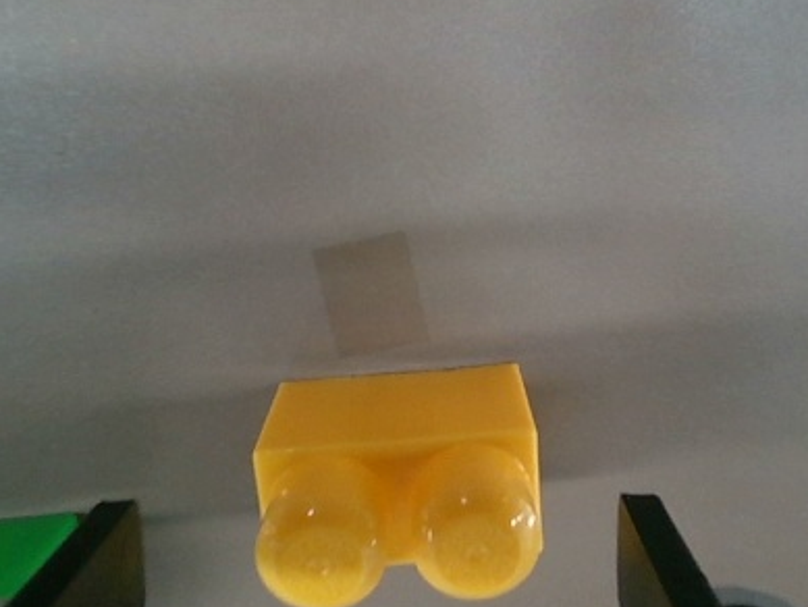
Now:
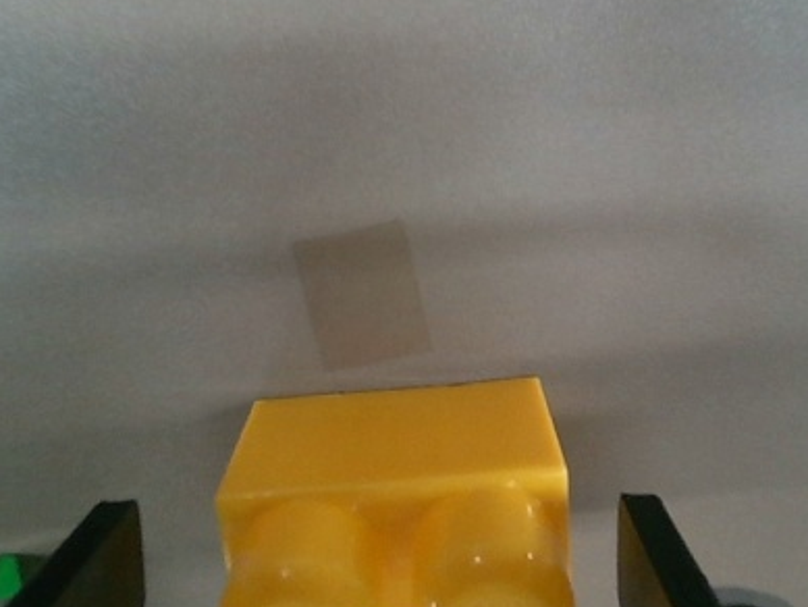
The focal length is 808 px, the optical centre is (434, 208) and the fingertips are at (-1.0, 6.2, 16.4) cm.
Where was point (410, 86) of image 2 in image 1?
[410, 121]
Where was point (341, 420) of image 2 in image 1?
[353, 396]
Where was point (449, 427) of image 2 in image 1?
[443, 400]
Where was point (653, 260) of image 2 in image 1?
[613, 265]
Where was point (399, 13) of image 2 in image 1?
[401, 61]
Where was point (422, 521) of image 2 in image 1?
[420, 472]
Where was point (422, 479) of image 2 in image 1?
[420, 439]
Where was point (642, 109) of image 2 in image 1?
[602, 141]
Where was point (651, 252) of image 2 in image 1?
[611, 258]
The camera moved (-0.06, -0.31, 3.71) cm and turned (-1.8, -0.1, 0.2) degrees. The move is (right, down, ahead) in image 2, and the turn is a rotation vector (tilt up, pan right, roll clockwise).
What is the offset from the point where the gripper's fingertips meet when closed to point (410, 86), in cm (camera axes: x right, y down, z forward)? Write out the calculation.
Same point in image 1: (410, 121)
Lens distortion: small
With the camera's turn undone = (410, 121) rotated by (1.8, 0.1, -0.2) degrees = (411, 95)
Parallax in y = 95 - 86 = 9 px, too small to triangulate
Depth ~ 16.7 cm
Right of the camera = (x - centre x) * depth / focal length = (410 - 434) * 16.7 / 808 = -0.5 cm
Down from the camera = (y - centre y) * depth / focal length = (86 - 208) * 16.7 / 808 = -2.5 cm
Offset = (right, down, depth) - fingertips = (-0.5, -2.5, 16.7) - (-1.0, 6.2, 16.4) = (0.5, -8.7, 0.3) cm
Between the fingers? no
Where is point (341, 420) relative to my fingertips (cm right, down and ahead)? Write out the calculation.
Same point in image 1: (353, 396)
Lens distortion: small
With the camera's turn undone = (353, 396) rotated by (1.8, 0.1, -0.2) degrees = (356, 370)
Parallax in y = 370 - 420 = -50 px
Pixels from centre = 370 - 208 = 162 px
Depth = (focal length * move down - pixels from centre * move ahead) / parallax = (808 * (-0.31) - 162 * 3.71) / (-50) = (-250.48 - 601.02) / (-50) = -851.5 / (-50) = 17.0 cm
Right of the camera = (x - centre x) * depth / focal length = (341 - 434) * 17.0 / 808 = -2.0 cm
Down from the camera = (y - centre y) * depth / focal length = (420 - 208) * 17.0 / 808 = 4.5 cm
Offset = (right, down, depth) - fingertips = (-2.0, 4.5, 17.0) - (-1.0, 6.2, 16.4) = (-1.0, -1.7, 0.6) cm
Between the fingers? maybe
